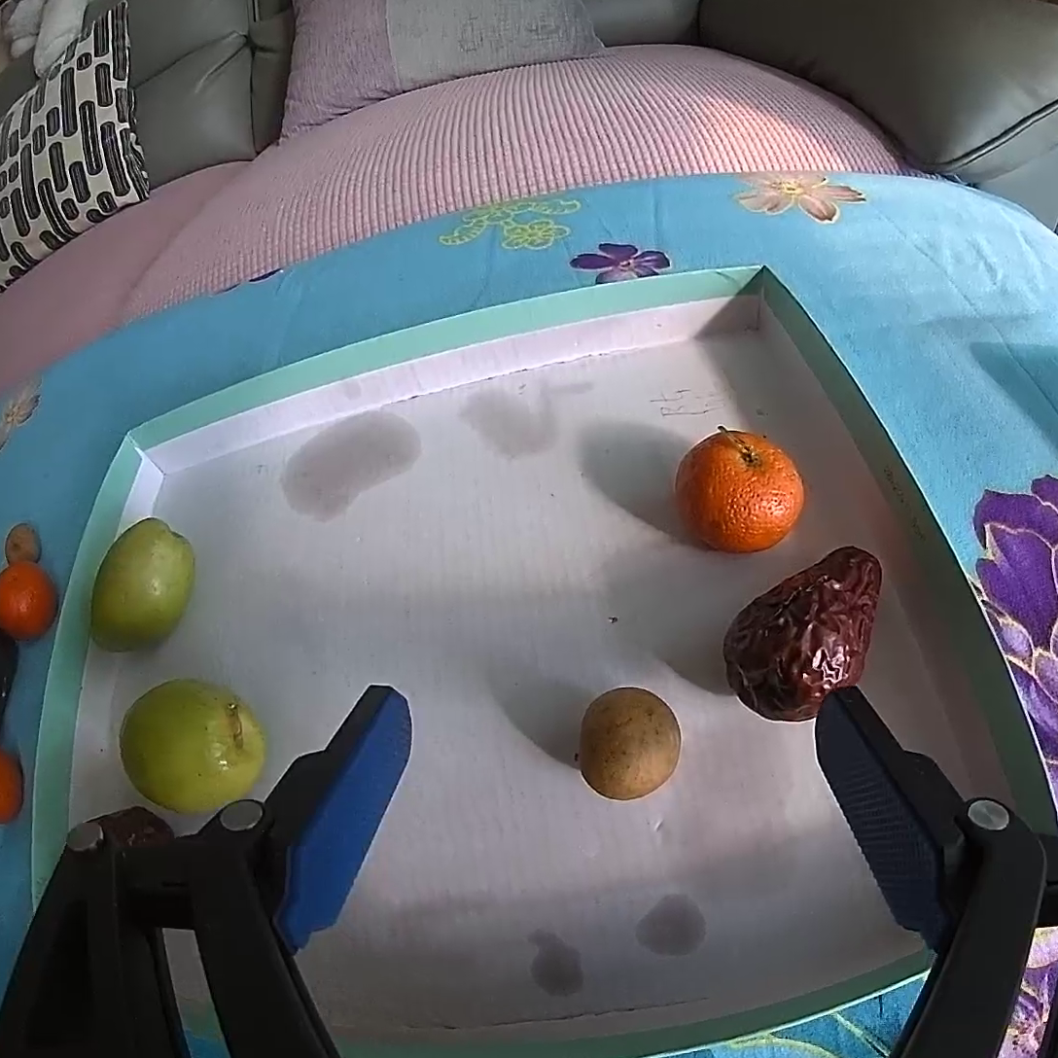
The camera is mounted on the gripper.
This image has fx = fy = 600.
If the camera photo were rotated 360 degrees, which side of the brown fruit at column 797, row 645 would the small round tan-brown fruit at column 630, row 737 appear on: right or left?
left
Suppose someone exchanges the positions of the brown fruit at column 797, row 645 and the small round tan-brown fruit at column 630, row 737; where would the small round tan-brown fruit at column 630, row 737 sit relative to the brown fruit at column 797, row 645 in the photo, right or left?
right
